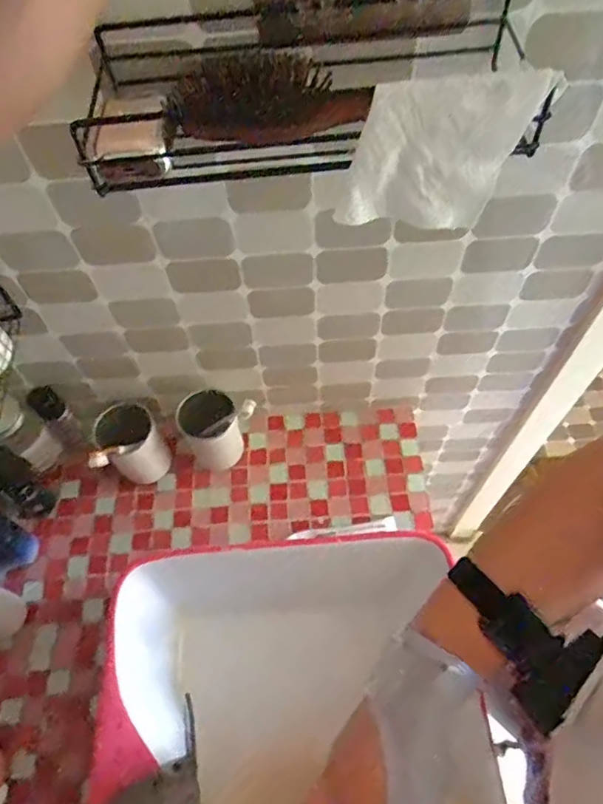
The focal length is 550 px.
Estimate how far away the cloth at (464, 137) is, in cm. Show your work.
Opposite edges: (336, 220), (563, 76)
True size ≈ 15.7 cm
Apparent size = sqrt((563 - 336)^2 + (220 - 76)^2) = 269 px
Depth = focal length * true size / apparent size = 550 * 15.7 / 269 = 32.1 cm
